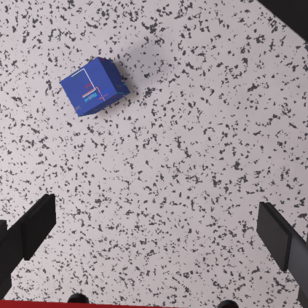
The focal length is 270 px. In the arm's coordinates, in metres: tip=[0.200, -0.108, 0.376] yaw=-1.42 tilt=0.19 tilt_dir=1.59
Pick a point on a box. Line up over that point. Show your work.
Box: at (94, 86)
Spot straight below the gripper: (198, 122)
Offset right in the picture ≈ -0.159 m
Offset up in the picture ≈ 0.056 m
Picture right, in the arm's axes = (cos(yaw), sin(yaw)) = (cos(-1.42), sin(-1.42)) = (0.150, -0.989)
Picture up, in the arm's axes = (-sin(yaw), cos(yaw)) = (0.989, 0.150)
Move = offset right × picture right + offset up × picture up = -0.159 × (0.150, -0.989) + 0.056 × (0.989, 0.150) = (0.032, 0.166) m
Goal = tip + move = (0.200, -0.108) + (0.032, 0.166) = (0.232, 0.058) m
Distance to move = √(0.032² + 0.166²) = 0.169 m
Already lined up (within 0.02 m)? 0.169 ≥ 0.02, so no
